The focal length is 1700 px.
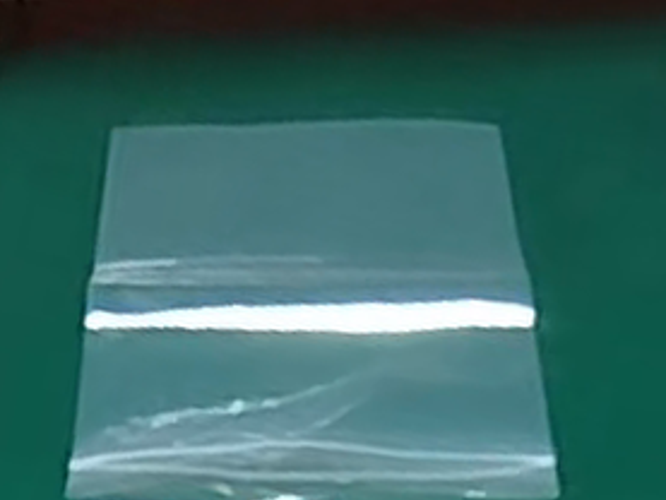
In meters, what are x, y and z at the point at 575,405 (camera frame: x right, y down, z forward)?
(0.076, 0.049, 0.544)

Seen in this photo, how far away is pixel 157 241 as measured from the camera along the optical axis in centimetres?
60.5

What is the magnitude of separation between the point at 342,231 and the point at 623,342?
0.358 feet

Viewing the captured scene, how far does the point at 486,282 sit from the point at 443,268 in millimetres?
17

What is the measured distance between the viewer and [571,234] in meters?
0.618

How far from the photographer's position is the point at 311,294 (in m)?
0.589

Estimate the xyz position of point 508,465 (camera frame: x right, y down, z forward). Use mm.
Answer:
(53, 65, 518)

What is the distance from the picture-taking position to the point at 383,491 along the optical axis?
20.24 inches

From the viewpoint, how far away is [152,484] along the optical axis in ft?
1.690

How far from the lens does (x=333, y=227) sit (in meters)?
0.614

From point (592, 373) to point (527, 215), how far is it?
0.294 feet

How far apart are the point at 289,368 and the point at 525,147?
166mm

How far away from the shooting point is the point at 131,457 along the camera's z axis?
1.716 feet

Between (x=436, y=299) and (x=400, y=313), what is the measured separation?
15 millimetres

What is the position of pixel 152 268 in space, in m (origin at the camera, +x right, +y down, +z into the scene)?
(-0.063, 0.006, 0.592)

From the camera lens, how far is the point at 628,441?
20.96 inches

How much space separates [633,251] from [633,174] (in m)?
0.057

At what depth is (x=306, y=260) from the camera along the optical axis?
0.602m
